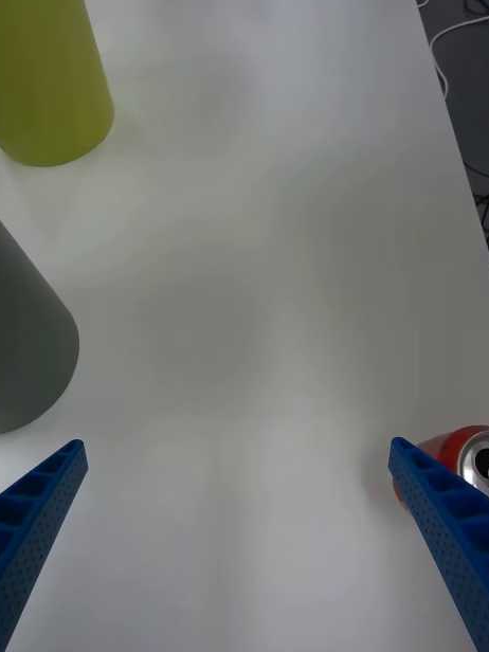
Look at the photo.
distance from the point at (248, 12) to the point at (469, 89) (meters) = 1.349
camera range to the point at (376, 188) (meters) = 0.489
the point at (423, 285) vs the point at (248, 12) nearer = point at (423, 285)
